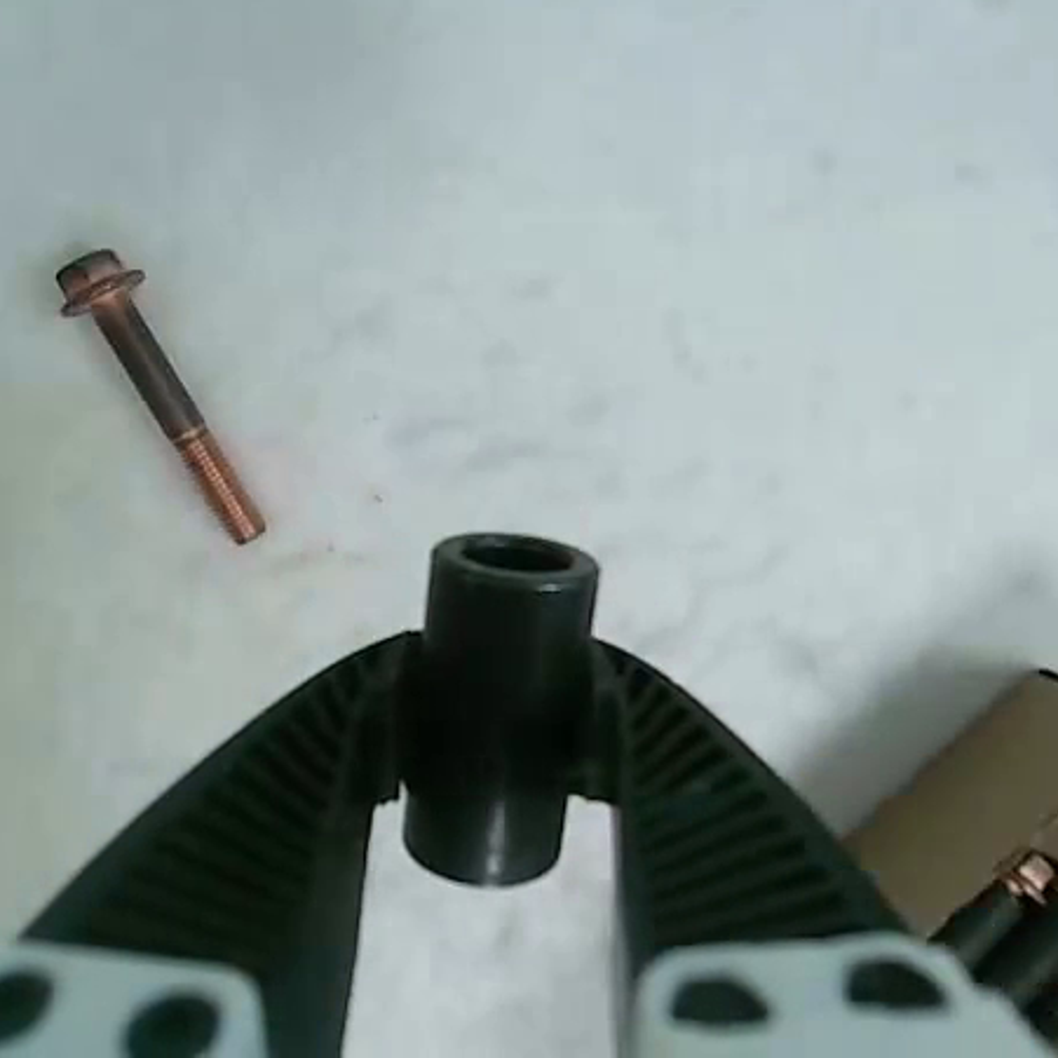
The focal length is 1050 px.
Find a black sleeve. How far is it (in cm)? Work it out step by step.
Position in the image: (505, 693)
Edges: (496, 532), (509, 884)
Size in the image = √((509 − 496)² + (884 − 532)²) = 352 px
Real size ≈ 4.2 cm
Depth = focal length × real size / size in the image = 1050 × 4.2 / 352 = 12.5 cm
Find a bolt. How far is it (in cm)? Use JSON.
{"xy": [158, 392], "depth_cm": 23.4}
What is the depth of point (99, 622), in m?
0.253
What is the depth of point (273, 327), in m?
0.249
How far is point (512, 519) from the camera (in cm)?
26.0
